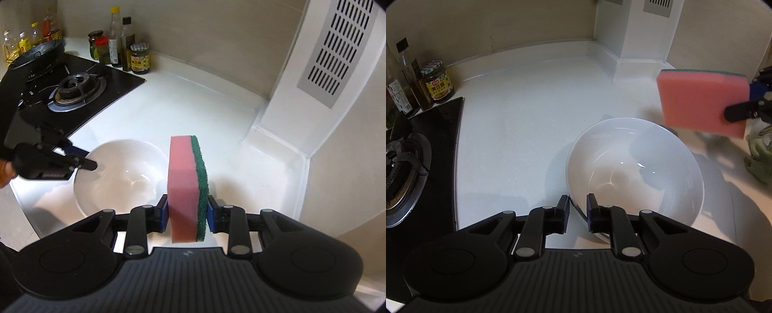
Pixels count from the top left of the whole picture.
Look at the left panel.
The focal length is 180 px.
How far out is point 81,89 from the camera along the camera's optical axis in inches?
14.51

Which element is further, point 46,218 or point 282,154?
point 282,154

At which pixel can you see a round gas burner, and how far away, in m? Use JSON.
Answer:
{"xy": [76, 90], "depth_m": 0.365}

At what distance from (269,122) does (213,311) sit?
0.35 metres

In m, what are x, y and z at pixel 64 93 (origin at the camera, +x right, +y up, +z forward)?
(-0.322, 0.162, 0.351)

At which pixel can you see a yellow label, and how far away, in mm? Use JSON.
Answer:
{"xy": [140, 59], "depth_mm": 441}

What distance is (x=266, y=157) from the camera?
0.37 metres

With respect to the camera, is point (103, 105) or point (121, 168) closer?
point (121, 168)

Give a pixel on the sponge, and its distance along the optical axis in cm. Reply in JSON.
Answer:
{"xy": [187, 188], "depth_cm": 11.8}

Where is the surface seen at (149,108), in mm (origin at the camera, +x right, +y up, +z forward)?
(-97, 113, 399)

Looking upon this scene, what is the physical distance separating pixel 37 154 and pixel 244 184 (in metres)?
0.33

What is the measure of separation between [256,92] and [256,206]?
0.31 meters

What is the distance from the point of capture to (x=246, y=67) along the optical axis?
0.42 meters

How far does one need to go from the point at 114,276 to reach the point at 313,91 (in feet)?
1.05

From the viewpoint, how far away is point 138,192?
27.7 centimetres

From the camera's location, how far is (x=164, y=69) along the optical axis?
0.50m

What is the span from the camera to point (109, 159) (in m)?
0.27

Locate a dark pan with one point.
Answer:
[36,54]

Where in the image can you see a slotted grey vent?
(335,48)

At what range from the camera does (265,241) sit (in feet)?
0.23

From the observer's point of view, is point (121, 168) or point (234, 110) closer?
point (121, 168)

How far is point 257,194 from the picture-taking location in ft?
1.02
